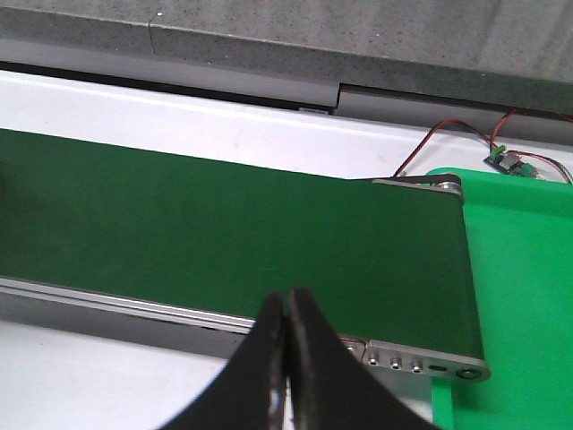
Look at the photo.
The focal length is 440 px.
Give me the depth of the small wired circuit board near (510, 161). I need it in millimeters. about 507 mm
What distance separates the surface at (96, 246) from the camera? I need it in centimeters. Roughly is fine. about 33 cm
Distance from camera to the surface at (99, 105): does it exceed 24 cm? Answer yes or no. yes
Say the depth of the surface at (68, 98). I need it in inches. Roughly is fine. about 22 in
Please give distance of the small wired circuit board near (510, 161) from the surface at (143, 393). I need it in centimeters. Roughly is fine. about 45 cm
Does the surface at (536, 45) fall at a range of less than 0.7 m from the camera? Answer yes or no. yes
